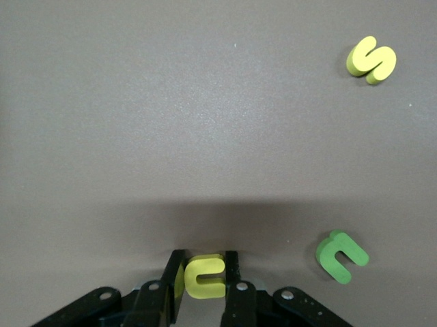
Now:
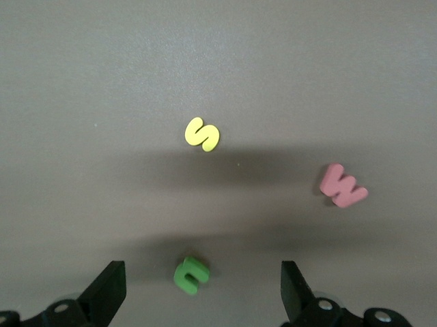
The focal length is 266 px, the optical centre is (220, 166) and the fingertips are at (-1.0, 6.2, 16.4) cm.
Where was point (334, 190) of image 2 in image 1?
out of view
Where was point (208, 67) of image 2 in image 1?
out of view
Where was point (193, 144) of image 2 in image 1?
[361, 70]
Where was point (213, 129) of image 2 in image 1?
[389, 52]
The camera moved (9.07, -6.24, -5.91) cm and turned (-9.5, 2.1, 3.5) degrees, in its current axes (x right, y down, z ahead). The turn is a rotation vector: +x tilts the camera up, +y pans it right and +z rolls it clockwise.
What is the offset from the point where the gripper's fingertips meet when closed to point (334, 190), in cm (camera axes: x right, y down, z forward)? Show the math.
In image 1: out of view, so can't triangulate
Depth by eye ≈ 19.9 cm
Right of the camera = (x − centre x) × depth ÷ focal length = (334 − 220) × 19.9 ÷ 266 = 8.5 cm
Down from the camera = (y − centre y) × depth ÷ focal length = (190 − 166) × 19.9 ÷ 266 = 1.8 cm
From the fingertips = (right, down, depth) − fingertips = (8.5, 1.8, 19.9) − (-1.0, 6.2, 16.4) = (9.5, -4.4, 3.5) cm
Would the fingertips close on that exact spot? no
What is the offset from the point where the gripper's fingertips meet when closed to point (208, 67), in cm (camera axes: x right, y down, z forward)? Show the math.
In image 1: out of view, so can't triangulate
Depth by eye ≈ 18.7 cm
Right of the camera = (x − centre x) × depth ÷ focal length = (208 − 220) × 18.7 ÷ 266 = -0.8 cm
Down from the camera = (y − centre y) × depth ÷ focal length = (67 − 166) × 18.7 ÷ 266 = -7.0 cm
From the fingertips = (right, down, depth) − fingertips = (-0.8, -7.0, 18.7) − (-1.0, 6.2, 16.4) = (0.2, -13.2, 2.3) cm
Would the fingertips close on that exact spot? no
